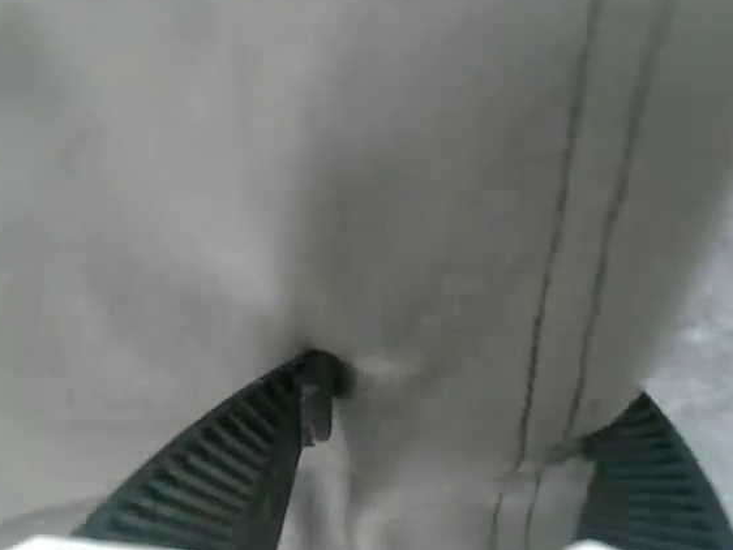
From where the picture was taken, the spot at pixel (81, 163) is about 4.9 in away.
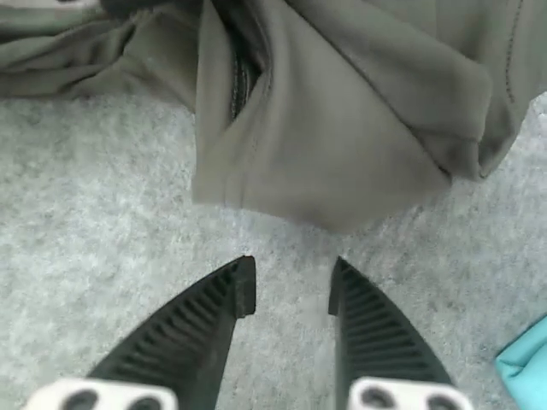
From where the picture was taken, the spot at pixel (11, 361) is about 6.4 in away.
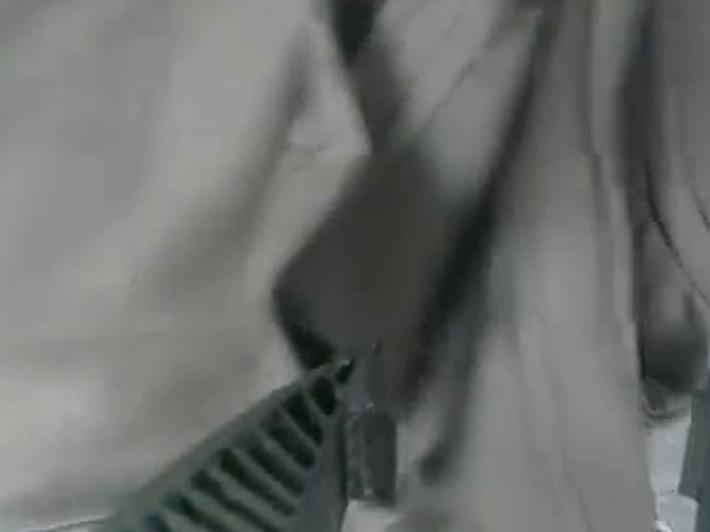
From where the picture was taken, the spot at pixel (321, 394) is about 4.9 in away.
